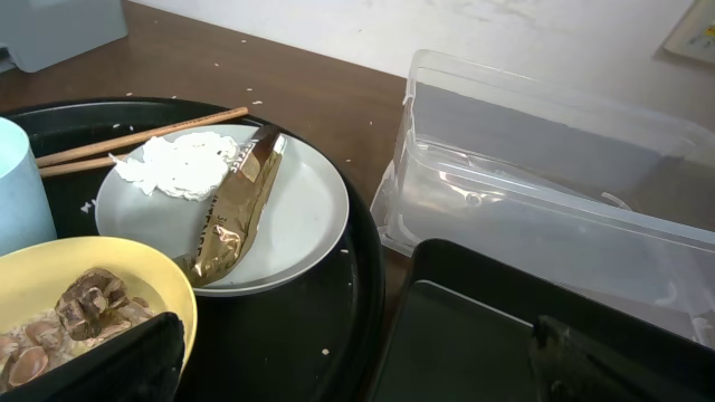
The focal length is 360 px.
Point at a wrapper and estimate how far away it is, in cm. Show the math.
Pixel: (229, 230)
Opposite edges: (213, 195), (258, 218)
Span in pixels = √((258 - 213)² + (218 - 195)²) = 51 px
Physical span ≈ 3.6 cm
Distance from the camera = focal length · physical span / span in pixels = 360 · 3.6 / 51 = 25.4 cm
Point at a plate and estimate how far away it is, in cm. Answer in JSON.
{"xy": [158, 219], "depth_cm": 27.7}
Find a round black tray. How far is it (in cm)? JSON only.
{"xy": [259, 361], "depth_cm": 22.0}
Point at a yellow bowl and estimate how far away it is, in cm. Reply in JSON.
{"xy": [40, 268], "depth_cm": 19.6}
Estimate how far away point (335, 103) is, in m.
0.48
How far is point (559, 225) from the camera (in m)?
0.26
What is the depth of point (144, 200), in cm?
28.6
